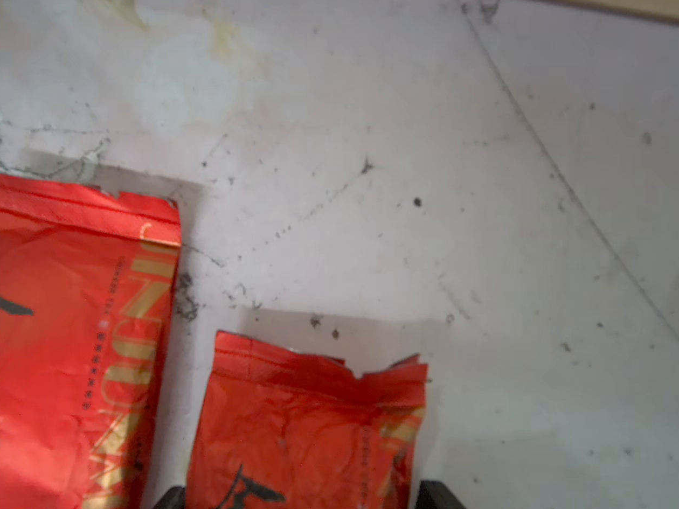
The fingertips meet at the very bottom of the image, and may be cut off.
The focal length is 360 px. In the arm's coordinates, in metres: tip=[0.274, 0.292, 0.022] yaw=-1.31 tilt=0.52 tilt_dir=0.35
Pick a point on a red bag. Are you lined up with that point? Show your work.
Red bag: at (298, 491)
Where the gripper would land: (304, 503)
Gap right in the image ≈ 0.000 m
Gap up in the image ≈ 0.010 m
Image right, in the arm's axes = (cos(yaw), sin(yaw)) = (cos(-1.31), sin(-1.31)) = (0.258, -0.966)
Image up, in the arm's axes = (-sin(yaw), cos(yaw)) = (0.966, 0.258)
Move = gap right * image right + gap up * image up = 0.000 * (0.258, -0.966) + 0.010 * (0.966, 0.258) = (0.010, 0.003) m
Goal = tip + move = (0.274, 0.292) + (0.010, 0.003) = (0.284, 0.295) m
Length of the move = sqrt(0.010^2 + 0.003^2) = 0.010 m
Lined up (within 0.02 m)? 0.010 < 0.02, so yes
